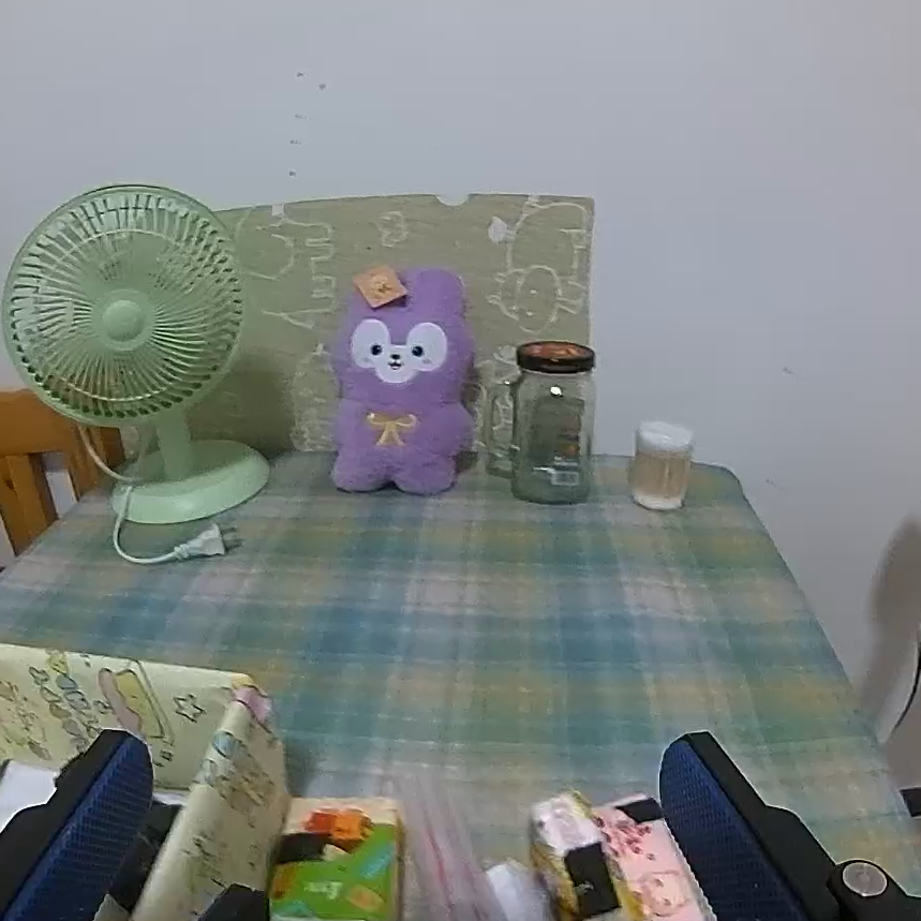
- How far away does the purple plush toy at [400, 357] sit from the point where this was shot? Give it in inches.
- Approximately 23.2in.
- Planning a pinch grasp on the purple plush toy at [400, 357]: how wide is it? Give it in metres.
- Approximately 0.119m.
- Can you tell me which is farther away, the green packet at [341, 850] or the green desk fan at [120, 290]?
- The green desk fan.
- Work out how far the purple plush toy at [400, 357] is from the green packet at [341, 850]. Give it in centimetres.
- Approximately 44.5cm.
